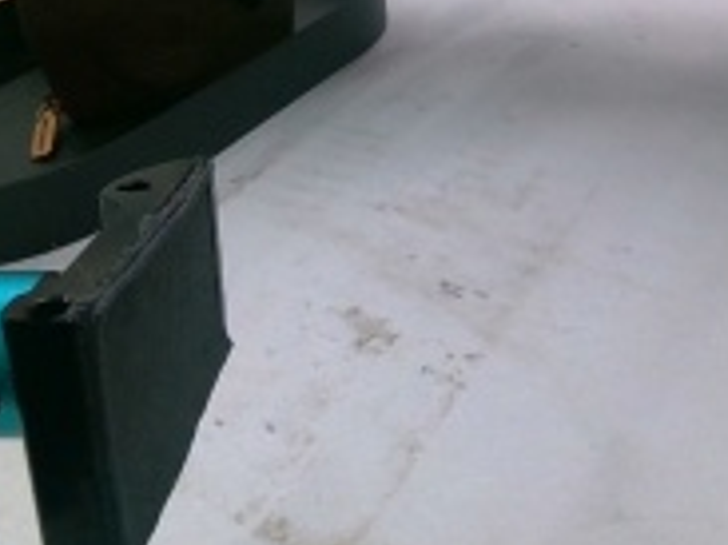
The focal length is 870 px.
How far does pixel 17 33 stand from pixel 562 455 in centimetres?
34.0

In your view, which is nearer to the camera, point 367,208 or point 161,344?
point 161,344

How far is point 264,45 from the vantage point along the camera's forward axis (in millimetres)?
381

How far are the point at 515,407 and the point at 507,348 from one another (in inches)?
0.90

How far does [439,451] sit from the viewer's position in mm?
225

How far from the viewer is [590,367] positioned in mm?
242

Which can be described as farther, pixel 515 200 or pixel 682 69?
pixel 682 69

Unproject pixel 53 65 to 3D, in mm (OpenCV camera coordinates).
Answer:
(-126, -85, 355)

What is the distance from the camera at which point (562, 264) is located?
0.279 meters

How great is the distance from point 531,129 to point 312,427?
0.560 feet

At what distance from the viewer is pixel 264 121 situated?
0.366 m

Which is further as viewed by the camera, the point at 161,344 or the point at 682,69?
the point at 682,69

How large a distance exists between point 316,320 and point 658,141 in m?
0.161

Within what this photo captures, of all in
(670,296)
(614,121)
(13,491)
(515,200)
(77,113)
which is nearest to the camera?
(13,491)

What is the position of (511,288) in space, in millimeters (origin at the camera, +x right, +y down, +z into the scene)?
(47, 5, 272)

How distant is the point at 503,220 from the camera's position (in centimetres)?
30.0

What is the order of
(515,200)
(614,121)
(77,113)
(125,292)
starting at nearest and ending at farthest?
(125,292) → (515,200) → (614,121) → (77,113)

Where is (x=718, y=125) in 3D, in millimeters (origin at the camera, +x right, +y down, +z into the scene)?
(145, -60, 340)

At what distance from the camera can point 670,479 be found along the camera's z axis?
0.212 m

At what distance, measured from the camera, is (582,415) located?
230mm

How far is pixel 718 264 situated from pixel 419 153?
12.1 centimetres

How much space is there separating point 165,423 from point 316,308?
0.180 meters

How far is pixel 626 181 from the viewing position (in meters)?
0.313
